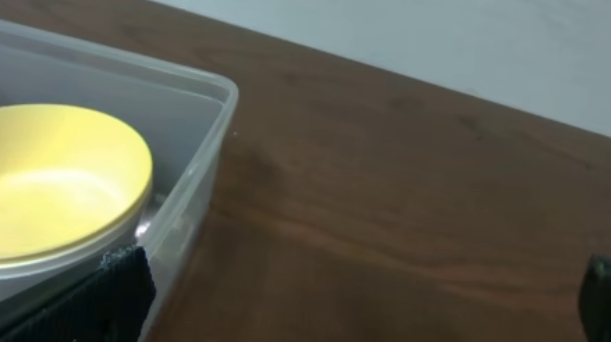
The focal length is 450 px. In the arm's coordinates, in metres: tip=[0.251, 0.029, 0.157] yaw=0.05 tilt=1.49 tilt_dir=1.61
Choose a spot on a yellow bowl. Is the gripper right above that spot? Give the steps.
Yellow bowl: at (36, 170)
Spot straight below the gripper: below the picture
Gap right in the picture ~ -0.178 m
Gap up in the picture ~ 0.158 m
Picture right, in the arm's axes = (cos(yaw), sin(yaw)) = (cos(0.05), sin(0.05)) = (0.999, 0.050)
Picture up, in the arm's axes = (-sin(yaw), cos(yaw)) = (-0.050, 0.999)
Move = gap right * picture right + gap up * picture up = -0.178 * (0.999, 0.050) + 0.158 * (-0.050, 0.999) = (-0.186, 0.149) m
New position = tip + move = (0.251, 0.029) + (-0.186, 0.149) = (0.065, 0.178) m
Length of the move = sqrt((-0.186)**2 + 0.149**2) = 0.238 m
Lined up (within 0.02 m)? 0.238 >= 0.02, so no
